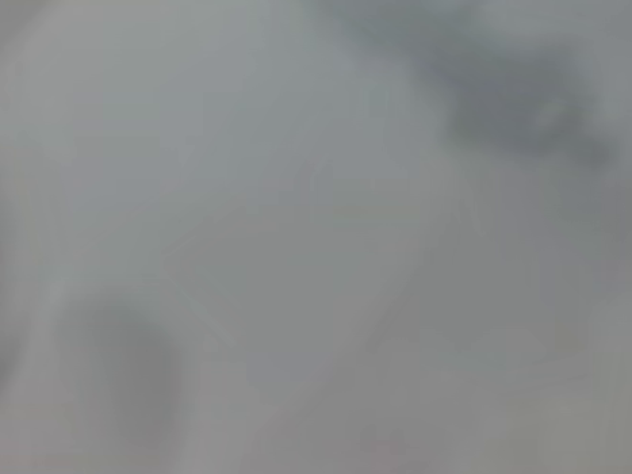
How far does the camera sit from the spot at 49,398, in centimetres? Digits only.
35.0
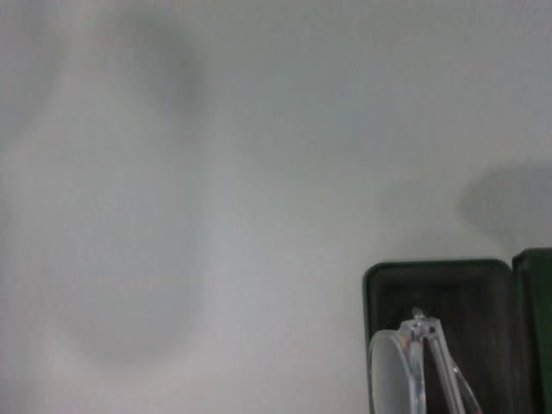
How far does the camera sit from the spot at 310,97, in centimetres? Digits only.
24.8
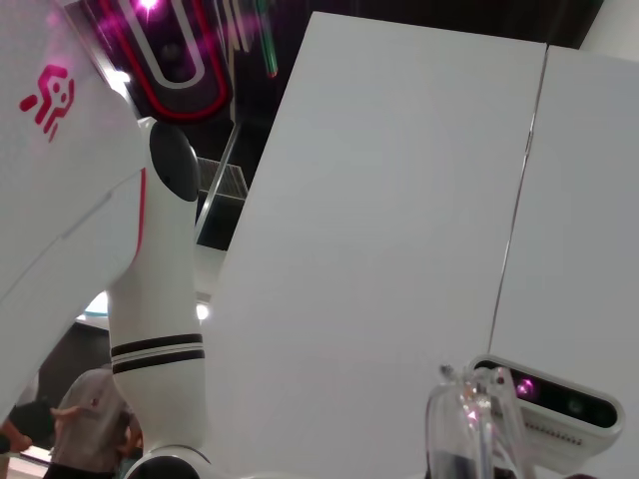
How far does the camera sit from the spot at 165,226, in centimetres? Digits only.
45.2
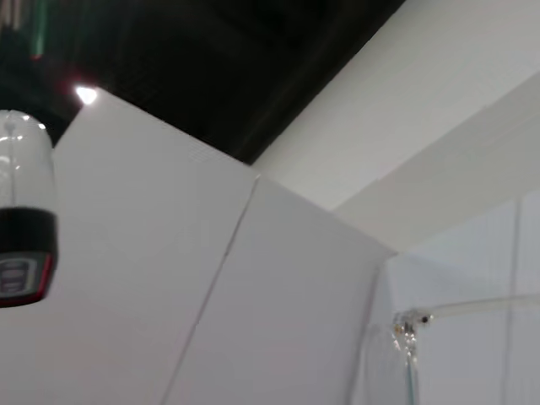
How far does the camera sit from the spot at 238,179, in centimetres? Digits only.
110.5
